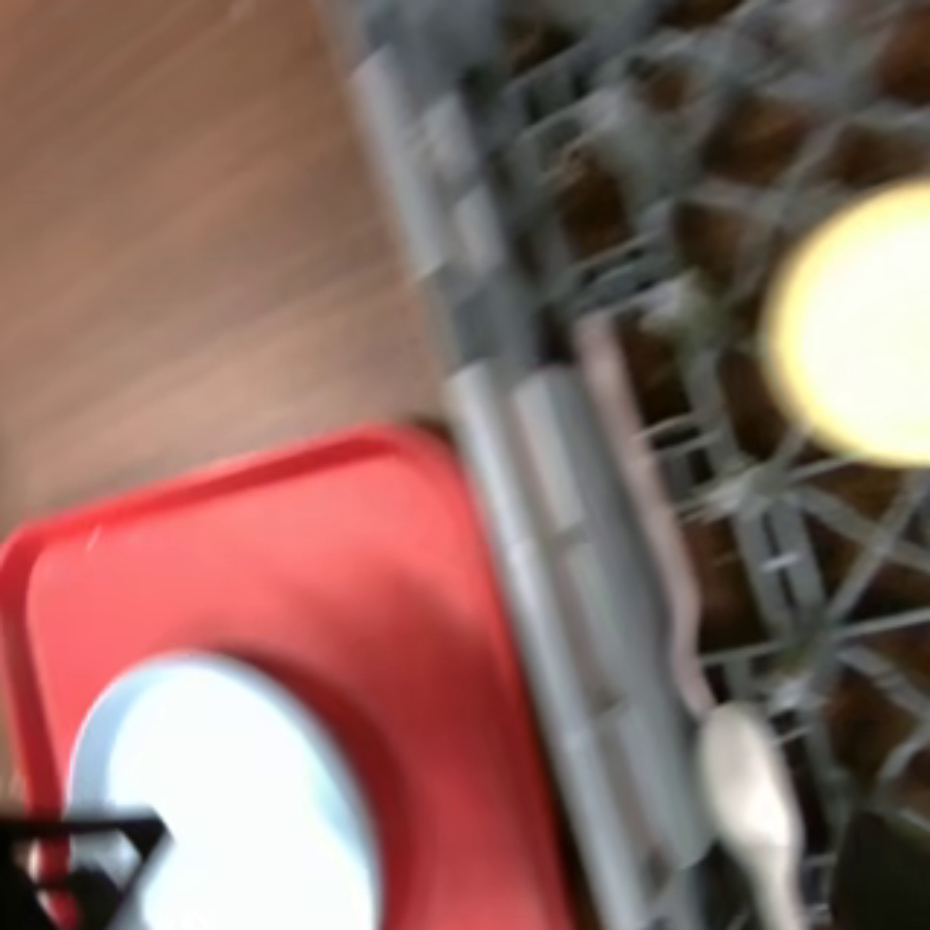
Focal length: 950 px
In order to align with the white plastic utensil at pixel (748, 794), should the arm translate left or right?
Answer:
right
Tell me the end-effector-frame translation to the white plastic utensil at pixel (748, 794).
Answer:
0.107 m right, 0.123 m down, 0.147 m forward
